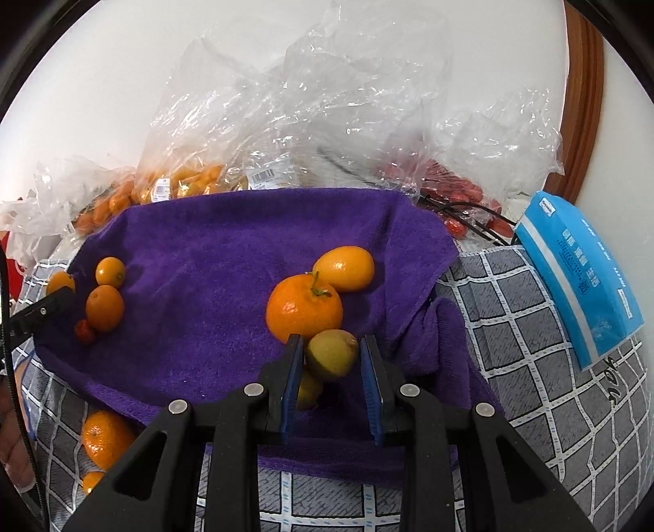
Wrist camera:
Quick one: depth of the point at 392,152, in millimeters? 205 millimeters
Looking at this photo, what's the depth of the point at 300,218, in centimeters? 22.5 centimeters
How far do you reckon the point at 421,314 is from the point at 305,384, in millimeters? 77 millimeters
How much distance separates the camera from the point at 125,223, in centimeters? 22.2 centimeters
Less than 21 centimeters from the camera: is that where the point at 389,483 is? yep
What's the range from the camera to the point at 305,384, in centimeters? 11.3 centimeters
